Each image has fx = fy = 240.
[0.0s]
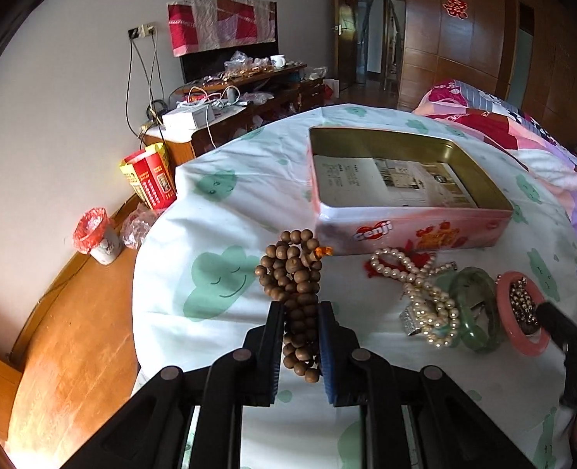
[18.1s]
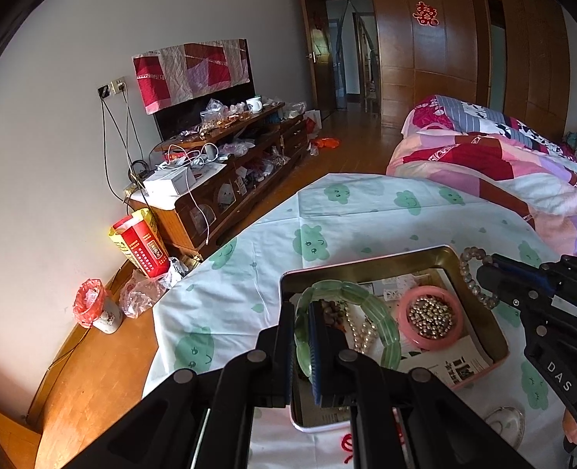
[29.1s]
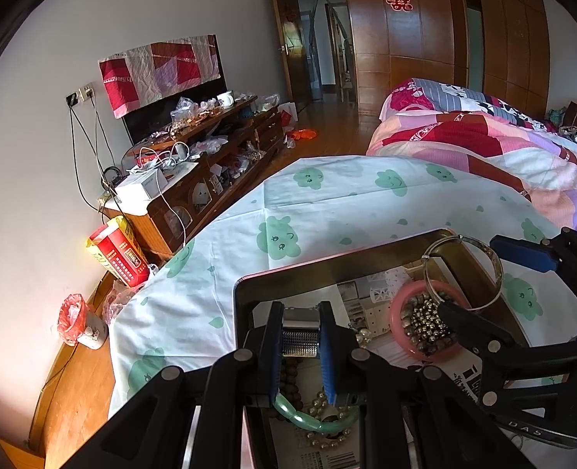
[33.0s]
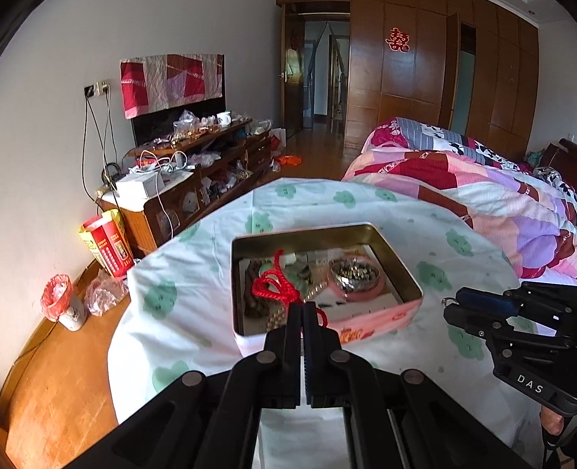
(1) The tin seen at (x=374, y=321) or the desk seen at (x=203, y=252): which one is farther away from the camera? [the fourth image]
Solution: The desk
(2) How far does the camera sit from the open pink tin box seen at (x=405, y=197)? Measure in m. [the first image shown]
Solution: 0.232 meters
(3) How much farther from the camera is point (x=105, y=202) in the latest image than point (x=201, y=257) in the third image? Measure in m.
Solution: 0.764 meters
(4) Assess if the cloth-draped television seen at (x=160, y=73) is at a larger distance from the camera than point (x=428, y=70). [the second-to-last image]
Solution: No
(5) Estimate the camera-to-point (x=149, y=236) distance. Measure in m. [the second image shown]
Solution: 1.060 meters
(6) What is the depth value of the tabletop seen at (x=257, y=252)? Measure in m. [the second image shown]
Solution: 0.318 meters
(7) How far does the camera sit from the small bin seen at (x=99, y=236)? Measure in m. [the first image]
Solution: 0.853 meters
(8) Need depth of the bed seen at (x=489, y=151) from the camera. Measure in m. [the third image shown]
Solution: 0.483 meters
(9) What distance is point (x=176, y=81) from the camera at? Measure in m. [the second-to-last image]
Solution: 1.107 meters
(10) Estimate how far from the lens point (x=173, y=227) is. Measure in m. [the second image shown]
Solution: 1.084 meters
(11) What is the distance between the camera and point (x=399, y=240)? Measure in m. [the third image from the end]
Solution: 0.307 meters
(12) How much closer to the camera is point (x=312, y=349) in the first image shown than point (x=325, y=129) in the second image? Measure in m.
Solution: 2.629 meters
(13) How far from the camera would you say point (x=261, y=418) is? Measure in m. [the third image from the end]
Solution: 0.160 meters
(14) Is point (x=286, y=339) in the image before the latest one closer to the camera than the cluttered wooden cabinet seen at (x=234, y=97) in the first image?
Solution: Yes
